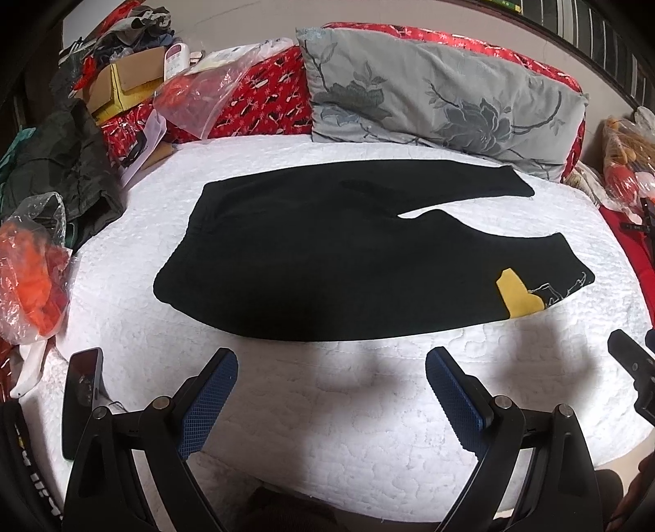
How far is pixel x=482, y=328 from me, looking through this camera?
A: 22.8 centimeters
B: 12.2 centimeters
A

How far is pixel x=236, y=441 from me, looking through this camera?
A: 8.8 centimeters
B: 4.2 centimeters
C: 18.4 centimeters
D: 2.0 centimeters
C

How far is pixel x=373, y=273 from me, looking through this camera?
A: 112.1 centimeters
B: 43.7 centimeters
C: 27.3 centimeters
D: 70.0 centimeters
C

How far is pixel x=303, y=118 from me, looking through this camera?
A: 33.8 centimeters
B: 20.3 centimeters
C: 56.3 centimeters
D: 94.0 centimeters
C

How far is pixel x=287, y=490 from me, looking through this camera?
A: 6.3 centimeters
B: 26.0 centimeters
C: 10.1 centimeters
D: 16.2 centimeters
D

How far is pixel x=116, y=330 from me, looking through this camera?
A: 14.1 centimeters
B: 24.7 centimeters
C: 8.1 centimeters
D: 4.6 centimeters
B

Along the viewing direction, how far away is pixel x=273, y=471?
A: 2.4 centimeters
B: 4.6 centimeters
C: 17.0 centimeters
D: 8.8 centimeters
C

